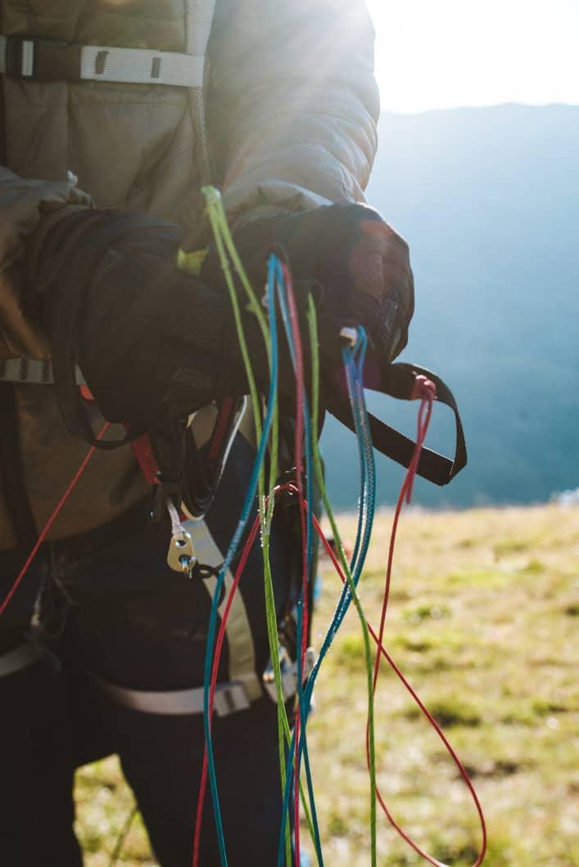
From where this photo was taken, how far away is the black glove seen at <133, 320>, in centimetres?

99.0 centimetres

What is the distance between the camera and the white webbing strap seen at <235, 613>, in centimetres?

142.7 centimetres

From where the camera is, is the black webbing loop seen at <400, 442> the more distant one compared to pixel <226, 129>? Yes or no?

no

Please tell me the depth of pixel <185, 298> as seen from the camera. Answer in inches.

38.9 inches

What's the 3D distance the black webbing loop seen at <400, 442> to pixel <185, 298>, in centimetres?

20.8 centimetres

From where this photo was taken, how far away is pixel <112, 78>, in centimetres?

124.0 centimetres

